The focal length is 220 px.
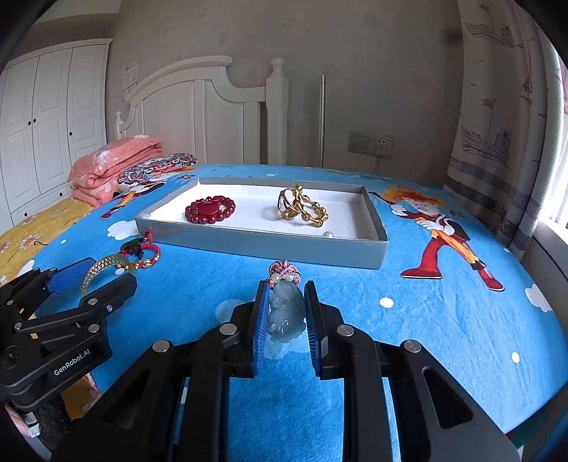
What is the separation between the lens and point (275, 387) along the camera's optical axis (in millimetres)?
107

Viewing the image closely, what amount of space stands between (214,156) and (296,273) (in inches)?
41.57

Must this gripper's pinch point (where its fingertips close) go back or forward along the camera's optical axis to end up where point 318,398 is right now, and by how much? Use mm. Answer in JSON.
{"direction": "back", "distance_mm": 29}

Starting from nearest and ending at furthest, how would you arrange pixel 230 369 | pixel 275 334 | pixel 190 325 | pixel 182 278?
1. pixel 230 369
2. pixel 275 334
3. pixel 190 325
4. pixel 182 278

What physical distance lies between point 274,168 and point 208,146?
2.140 ft

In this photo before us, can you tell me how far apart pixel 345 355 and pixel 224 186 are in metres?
0.349

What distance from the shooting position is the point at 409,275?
19.3 cm

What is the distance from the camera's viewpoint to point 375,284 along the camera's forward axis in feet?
0.606

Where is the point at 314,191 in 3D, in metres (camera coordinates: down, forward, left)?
(-0.070, 0.346, -0.047)

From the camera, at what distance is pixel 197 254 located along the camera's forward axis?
0.730 ft

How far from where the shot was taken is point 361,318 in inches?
6.00

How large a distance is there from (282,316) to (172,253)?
0.564 ft

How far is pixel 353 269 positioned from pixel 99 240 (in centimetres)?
35.0

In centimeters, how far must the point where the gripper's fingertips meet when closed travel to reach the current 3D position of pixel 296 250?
8.0

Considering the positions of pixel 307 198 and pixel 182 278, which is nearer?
pixel 182 278

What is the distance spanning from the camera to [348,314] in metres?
0.157

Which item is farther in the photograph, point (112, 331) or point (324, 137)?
point (324, 137)

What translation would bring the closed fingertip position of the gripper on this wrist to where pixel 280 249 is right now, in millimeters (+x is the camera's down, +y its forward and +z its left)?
(-23, 79, 5)

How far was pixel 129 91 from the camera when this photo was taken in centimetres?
115.1

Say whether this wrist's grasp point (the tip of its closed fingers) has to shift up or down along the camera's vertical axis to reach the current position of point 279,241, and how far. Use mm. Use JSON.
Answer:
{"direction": "up", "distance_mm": 31}

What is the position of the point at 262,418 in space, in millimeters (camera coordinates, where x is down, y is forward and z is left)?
(101, 88, 12)

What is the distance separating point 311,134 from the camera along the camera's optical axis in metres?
0.841

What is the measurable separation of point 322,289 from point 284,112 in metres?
0.839

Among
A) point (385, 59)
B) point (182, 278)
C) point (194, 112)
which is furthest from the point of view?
point (194, 112)

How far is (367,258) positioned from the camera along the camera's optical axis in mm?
197

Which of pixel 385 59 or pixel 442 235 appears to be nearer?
pixel 442 235

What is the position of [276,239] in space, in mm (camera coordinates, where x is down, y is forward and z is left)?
(4, 203, 9)
